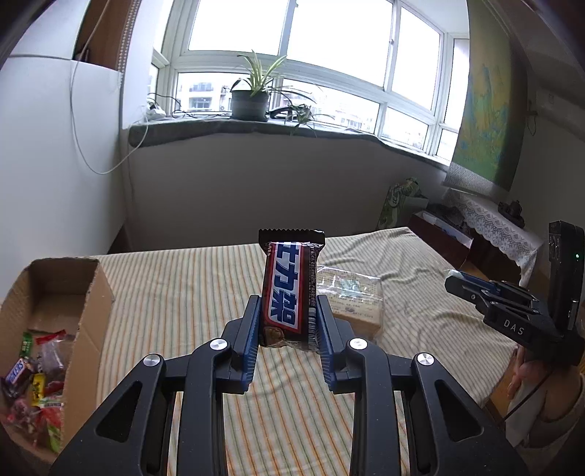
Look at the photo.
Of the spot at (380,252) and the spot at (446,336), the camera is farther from the spot at (380,252).
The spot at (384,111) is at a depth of 1488 millimeters.
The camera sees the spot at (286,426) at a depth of 156 millimeters.
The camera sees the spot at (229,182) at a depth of 717 millimeters.
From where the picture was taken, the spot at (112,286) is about 252 millimeters away.
